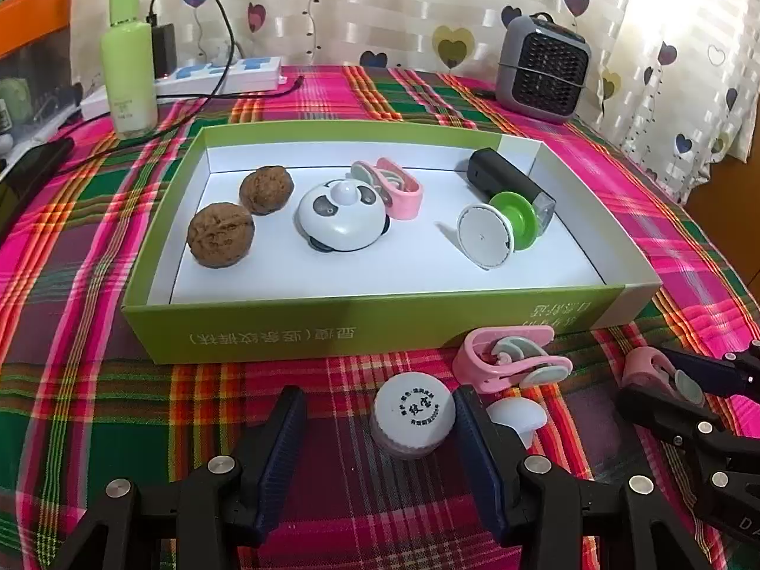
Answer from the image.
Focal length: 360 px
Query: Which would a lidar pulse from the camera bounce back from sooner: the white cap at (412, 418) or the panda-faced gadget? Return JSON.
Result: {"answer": "the white cap"}
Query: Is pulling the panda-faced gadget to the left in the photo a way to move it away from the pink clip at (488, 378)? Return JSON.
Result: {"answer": "yes"}
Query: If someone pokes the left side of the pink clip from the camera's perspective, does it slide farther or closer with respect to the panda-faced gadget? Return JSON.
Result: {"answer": "farther"}
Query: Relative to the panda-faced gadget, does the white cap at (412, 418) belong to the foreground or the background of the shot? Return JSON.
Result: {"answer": "the foreground"}
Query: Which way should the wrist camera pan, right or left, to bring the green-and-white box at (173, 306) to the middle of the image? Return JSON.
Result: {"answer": "left"}
